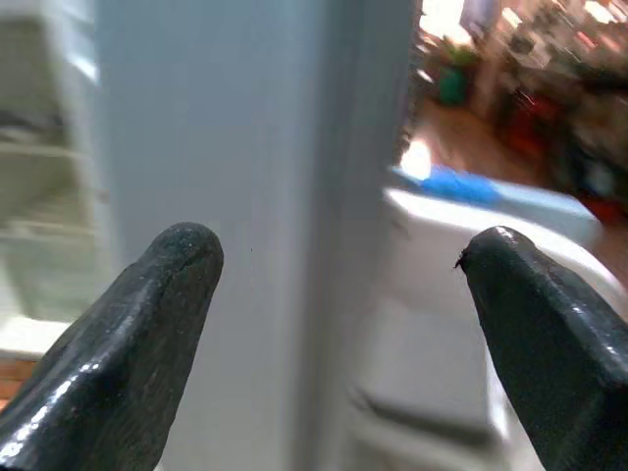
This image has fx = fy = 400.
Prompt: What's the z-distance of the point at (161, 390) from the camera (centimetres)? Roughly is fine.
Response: 7 cm

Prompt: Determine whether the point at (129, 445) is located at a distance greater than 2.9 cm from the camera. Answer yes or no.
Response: Yes

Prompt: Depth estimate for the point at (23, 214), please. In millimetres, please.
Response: 844 mm

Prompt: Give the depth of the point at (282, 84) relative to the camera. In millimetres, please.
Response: 140 mm

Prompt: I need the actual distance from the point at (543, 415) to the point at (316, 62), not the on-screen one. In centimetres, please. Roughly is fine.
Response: 12 cm

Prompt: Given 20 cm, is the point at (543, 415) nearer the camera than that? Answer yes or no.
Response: Yes

